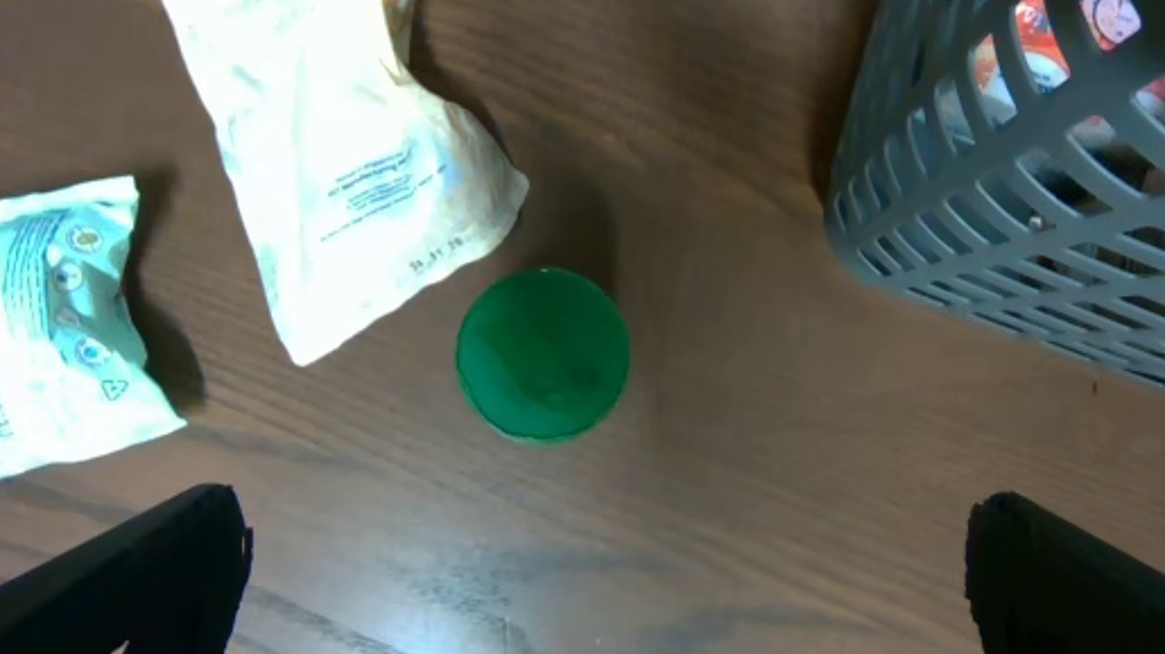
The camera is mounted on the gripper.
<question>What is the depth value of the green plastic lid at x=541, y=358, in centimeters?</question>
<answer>Roughly 27.3 centimeters from the viewpoint.</answer>
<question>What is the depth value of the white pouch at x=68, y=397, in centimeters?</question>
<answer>Roughly 29.4 centimeters from the viewpoint.</answer>
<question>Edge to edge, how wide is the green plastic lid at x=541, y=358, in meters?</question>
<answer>roughly 0.063 meters</answer>
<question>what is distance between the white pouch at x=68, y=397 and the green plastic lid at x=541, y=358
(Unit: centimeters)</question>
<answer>I get 19.5 centimeters.</answer>
